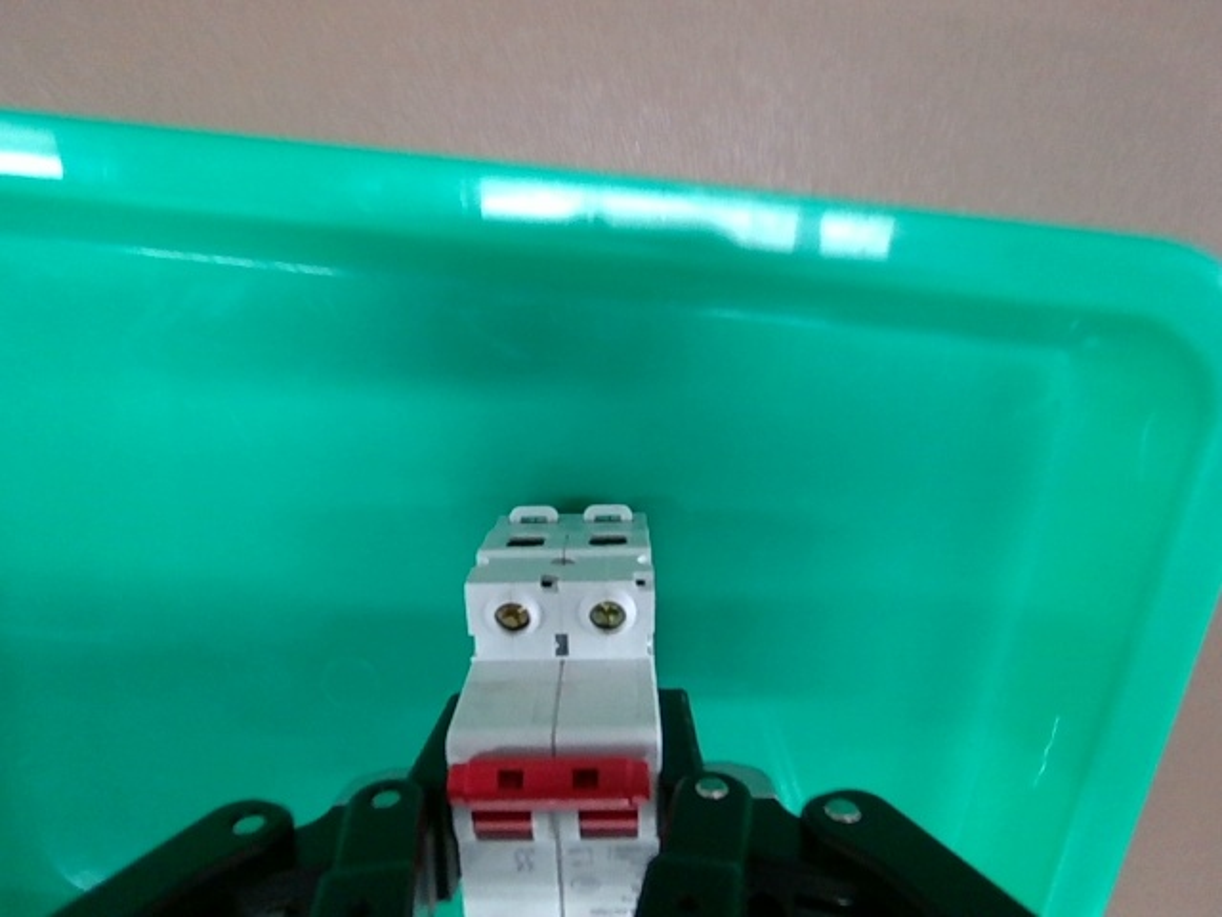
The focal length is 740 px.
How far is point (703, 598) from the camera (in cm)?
18.6
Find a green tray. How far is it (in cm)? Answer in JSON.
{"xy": [913, 444], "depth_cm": 17.4}
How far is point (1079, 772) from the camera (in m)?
0.168
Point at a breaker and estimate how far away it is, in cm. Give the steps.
Location: (554, 740)
Opposite edges: (455, 710), (657, 710)
Span in the image = 657 − 455 = 202 px
Real span ≈ 3.6 cm
Depth = focal length × real span / span in the image = 740 × 3.6 / 202 = 13.2 cm
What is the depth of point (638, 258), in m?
0.156
